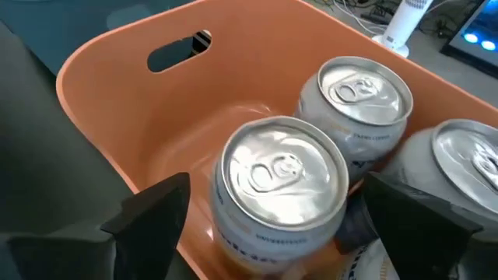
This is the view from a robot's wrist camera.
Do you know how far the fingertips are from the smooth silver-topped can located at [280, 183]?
1 cm.
